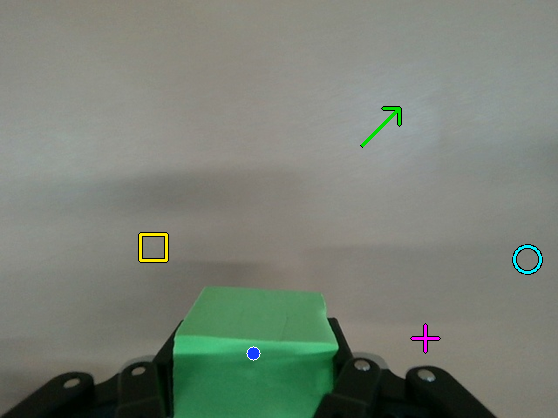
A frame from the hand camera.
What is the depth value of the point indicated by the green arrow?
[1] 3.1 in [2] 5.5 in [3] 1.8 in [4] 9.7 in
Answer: [4]
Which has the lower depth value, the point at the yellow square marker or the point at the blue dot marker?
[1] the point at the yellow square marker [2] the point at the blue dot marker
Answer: [2]
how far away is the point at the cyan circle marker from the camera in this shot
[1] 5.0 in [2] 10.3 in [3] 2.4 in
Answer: [2]
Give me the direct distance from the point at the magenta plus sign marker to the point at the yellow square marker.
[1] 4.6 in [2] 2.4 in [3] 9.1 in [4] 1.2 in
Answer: [3]
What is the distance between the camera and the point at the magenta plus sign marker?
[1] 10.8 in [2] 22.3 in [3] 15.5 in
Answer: [1]
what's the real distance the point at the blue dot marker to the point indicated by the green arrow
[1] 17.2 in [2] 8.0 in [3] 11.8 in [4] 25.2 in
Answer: [2]
